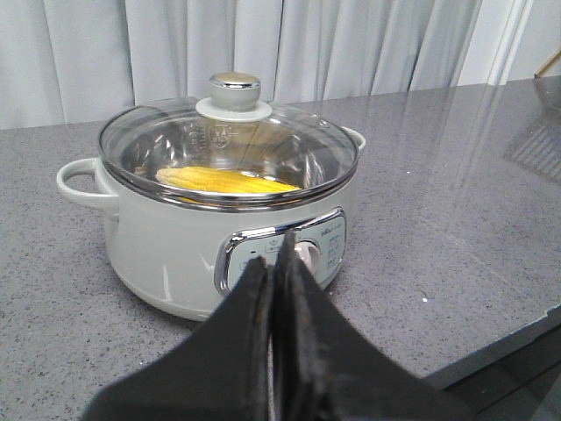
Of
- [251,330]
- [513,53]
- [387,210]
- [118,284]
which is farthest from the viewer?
[513,53]

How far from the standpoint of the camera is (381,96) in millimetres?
1045

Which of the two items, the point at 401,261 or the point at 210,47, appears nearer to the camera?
the point at 401,261

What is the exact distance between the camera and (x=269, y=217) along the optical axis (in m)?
0.32

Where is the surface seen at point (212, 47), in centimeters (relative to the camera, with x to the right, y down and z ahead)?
(-12.9, -26.8, 80.8)

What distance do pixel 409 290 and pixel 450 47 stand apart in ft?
2.75

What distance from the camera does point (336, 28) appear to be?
90.7 cm

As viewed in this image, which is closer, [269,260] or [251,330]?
[251,330]

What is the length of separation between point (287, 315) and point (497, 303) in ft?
1.39

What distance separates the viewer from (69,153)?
0.66m

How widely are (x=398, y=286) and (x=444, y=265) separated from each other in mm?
74

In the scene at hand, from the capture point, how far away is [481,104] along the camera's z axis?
1.04 meters

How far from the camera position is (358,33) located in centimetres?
93.0

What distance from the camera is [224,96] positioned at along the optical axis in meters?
0.37

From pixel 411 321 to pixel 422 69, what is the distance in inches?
32.33

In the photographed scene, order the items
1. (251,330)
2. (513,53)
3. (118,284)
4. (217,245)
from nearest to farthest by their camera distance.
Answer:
(251,330)
(217,245)
(118,284)
(513,53)

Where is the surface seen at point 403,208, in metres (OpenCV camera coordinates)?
(0.169, 0.024, 0.594)

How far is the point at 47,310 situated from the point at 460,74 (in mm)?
1115

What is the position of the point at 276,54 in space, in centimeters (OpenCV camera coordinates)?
(-1.0, -27.5, 87.1)

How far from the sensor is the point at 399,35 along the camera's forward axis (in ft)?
3.23

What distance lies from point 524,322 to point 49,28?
742 mm

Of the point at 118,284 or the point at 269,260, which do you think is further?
the point at 118,284

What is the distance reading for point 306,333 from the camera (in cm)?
7.6
